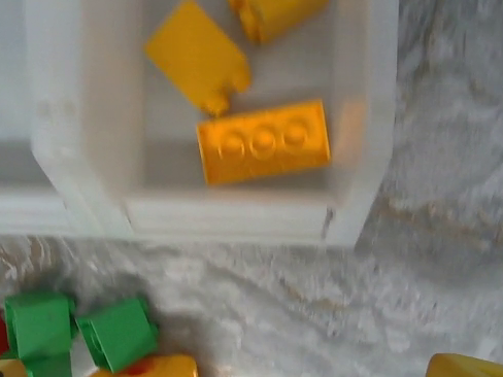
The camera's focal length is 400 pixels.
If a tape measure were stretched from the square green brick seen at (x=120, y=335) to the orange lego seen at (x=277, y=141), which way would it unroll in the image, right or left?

right

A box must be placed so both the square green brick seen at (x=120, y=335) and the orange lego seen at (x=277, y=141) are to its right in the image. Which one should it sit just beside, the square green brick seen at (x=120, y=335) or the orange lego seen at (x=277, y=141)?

the square green brick

